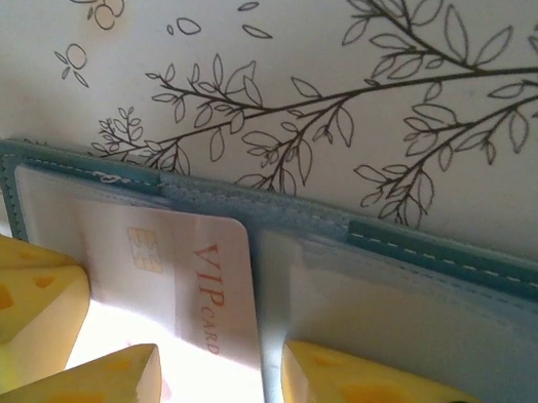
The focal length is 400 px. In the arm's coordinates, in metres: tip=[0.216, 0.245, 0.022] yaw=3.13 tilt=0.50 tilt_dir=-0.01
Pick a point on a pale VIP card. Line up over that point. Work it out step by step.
Pale VIP card: at (170, 275)
Where the gripper would land: (232, 345)
Gap right in the image ≈ -0.017 m
Gap up in the image ≈ 0.016 m
Image right, in the arm's axes = (cos(yaw), sin(yaw)) = (cos(3.13), sin(3.13)) = (-1.000, 0.012)
Image up, in the arm's axes = (-sin(yaw), cos(yaw)) = (-0.012, -1.000)
Move = gap right × image right + gap up × image up = -0.017 × (-1.000, 0.012) + 0.016 × (-0.012, -1.000) = (0.017, -0.016) m
Target = tip + move = (0.216, 0.245) + (0.017, -0.016) = (0.233, 0.229) m
Distance to move = √(0.017² + (-0.016)²) = 0.023 m
Lined up already (within 0.02 m)? 0.023 ≥ 0.02, so no
